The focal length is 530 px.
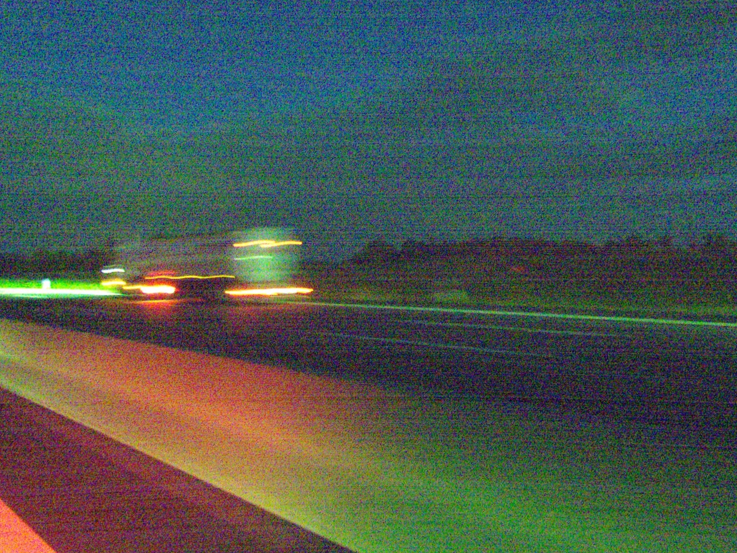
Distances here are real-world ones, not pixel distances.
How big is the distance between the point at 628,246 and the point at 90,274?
5897 cm

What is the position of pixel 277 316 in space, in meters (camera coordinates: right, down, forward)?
(-3.13, 1.33, 18.31)

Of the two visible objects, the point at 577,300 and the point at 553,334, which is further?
the point at 577,300

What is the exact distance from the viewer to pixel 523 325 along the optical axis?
556 inches

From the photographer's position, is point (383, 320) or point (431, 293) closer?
point (383, 320)

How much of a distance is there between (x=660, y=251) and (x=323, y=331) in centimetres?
2455

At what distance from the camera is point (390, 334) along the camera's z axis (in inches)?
500

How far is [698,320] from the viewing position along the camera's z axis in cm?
1454

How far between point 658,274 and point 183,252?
22.6 meters

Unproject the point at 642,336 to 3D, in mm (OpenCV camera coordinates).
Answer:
(5970, 1275, 11511)

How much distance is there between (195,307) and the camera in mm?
23521

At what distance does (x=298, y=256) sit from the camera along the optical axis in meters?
22.6

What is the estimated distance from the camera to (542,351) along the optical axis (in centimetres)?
973

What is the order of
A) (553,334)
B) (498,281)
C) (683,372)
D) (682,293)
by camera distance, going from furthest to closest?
(498,281)
(682,293)
(553,334)
(683,372)

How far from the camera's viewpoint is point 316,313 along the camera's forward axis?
64.4 feet

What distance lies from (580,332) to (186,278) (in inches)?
785

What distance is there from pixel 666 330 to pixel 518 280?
597 inches

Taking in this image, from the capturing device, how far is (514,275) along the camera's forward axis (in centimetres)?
2873

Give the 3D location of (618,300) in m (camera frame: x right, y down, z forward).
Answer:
(10.77, 1.00, 22.69)

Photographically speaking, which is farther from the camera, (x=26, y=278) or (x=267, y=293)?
(x=26, y=278)

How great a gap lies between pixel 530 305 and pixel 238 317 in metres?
11.6

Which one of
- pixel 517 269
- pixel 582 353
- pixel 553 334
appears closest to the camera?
pixel 582 353

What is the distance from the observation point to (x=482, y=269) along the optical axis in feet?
103
